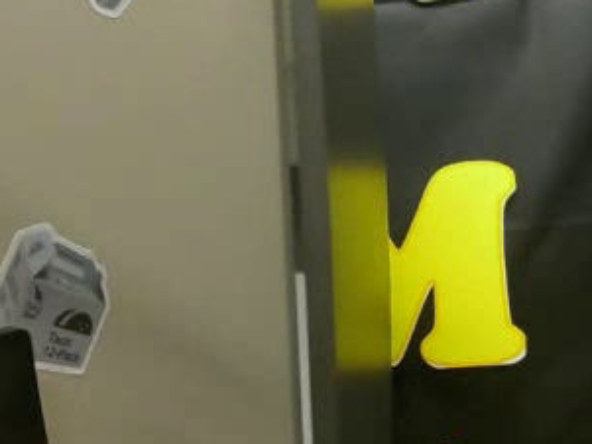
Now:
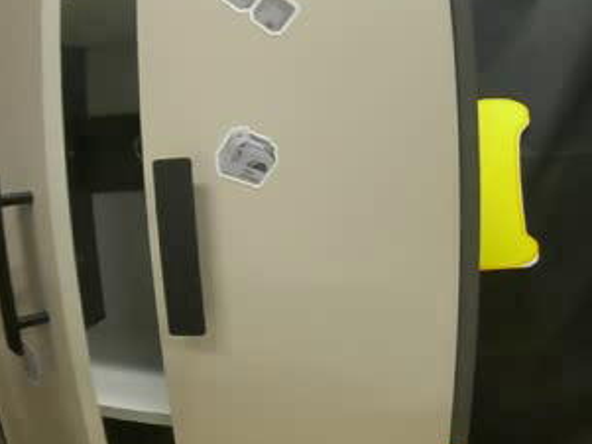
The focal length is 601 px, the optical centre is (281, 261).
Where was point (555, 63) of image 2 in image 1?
[550, 114]
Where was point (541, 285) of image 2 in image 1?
[534, 382]
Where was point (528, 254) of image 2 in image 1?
[513, 347]
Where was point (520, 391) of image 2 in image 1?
out of view
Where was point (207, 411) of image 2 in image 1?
out of view
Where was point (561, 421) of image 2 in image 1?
out of view
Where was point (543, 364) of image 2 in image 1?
out of view
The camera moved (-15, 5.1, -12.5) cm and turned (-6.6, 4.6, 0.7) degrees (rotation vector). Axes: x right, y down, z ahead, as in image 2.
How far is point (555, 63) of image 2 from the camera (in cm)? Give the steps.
Same point in image 1: (550, 114)
Lens distortion: too large to triangulate
Depth by eye ≈ 88.9 cm
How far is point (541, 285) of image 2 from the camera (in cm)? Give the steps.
Same point in image 1: (534, 382)
Lens distortion: too large to triangulate
Depth by eye ≈ 98.3 cm
